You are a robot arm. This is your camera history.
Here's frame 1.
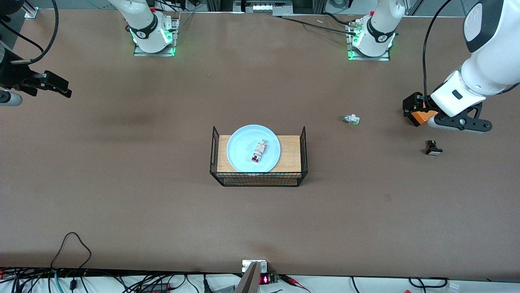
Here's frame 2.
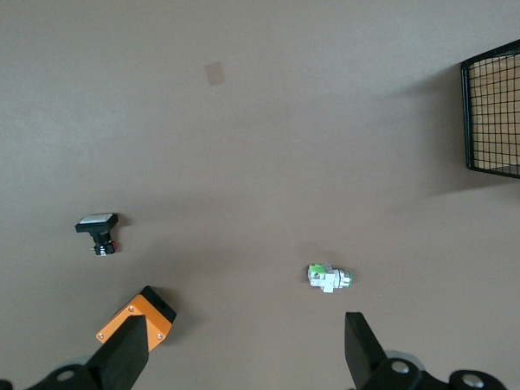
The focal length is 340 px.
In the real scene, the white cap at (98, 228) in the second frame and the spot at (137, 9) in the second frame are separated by 31.2 cm, point to point.
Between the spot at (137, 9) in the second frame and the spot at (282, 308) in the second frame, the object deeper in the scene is the spot at (282, 308) in the second frame.
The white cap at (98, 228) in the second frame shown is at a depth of 48.9 cm.
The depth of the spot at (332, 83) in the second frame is 47.3 cm.
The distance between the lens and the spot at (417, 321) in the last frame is 54.0 cm.
